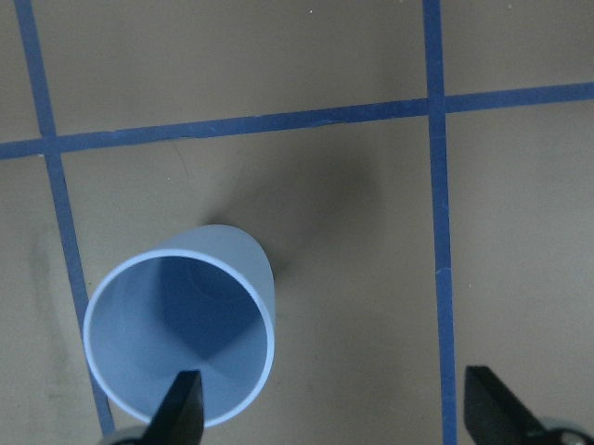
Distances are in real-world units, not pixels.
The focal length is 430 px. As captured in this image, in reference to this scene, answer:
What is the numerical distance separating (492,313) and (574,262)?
0.06 meters

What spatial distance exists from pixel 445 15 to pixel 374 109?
6.4 cm

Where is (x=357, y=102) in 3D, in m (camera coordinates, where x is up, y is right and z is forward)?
(0.070, 0.034, 0.251)

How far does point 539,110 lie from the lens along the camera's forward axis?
0.817ft

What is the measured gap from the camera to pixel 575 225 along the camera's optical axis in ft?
0.86

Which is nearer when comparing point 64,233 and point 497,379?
point 497,379

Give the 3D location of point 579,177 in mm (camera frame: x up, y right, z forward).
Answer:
(27, 167, 256)

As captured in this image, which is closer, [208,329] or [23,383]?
[208,329]

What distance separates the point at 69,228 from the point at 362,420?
23.0 cm

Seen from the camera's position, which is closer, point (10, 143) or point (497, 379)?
point (497, 379)

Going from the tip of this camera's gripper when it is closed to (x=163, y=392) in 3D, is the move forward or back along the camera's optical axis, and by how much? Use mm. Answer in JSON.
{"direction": "forward", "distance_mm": 34}

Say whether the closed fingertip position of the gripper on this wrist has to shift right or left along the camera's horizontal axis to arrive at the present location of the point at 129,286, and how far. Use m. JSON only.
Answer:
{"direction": "left", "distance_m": 0.090}

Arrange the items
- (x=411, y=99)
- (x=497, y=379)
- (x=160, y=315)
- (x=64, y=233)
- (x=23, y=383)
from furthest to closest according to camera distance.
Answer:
(x=23, y=383) > (x=64, y=233) > (x=411, y=99) > (x=160, y=315) > (x=497, y=379)

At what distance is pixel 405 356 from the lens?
0.929 feet

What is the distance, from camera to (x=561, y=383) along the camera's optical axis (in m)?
0.28

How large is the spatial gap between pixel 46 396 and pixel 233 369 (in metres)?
0.17

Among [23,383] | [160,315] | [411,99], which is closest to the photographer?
[160,315]

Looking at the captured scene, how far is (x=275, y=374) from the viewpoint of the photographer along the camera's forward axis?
28.9cm

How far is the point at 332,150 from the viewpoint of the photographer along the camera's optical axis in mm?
257

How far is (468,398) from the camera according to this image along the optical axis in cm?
14.2

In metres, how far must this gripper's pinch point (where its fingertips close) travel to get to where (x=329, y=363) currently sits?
0.13

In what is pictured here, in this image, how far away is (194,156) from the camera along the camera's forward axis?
0.26 meters

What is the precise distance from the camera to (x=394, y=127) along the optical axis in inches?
9.97

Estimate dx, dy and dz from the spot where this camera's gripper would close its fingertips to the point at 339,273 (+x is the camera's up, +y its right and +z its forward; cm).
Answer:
(2.5, 1.4, 11.3)

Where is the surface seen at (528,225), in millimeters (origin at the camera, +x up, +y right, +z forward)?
(-2, 140, 263)

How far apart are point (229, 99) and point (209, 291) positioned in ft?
0.39

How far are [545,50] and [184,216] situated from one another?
231 mm
